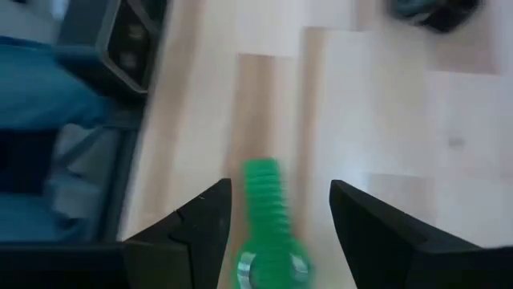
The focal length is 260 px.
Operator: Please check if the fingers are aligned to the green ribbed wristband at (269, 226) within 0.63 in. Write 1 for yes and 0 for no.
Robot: 0
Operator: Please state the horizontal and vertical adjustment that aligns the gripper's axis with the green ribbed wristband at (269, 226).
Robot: left: 0.1 in and down: 1.2 in
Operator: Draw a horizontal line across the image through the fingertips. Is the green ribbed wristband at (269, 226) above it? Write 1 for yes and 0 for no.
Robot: 0
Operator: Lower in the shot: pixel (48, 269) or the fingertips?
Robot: pixel (48, 269)
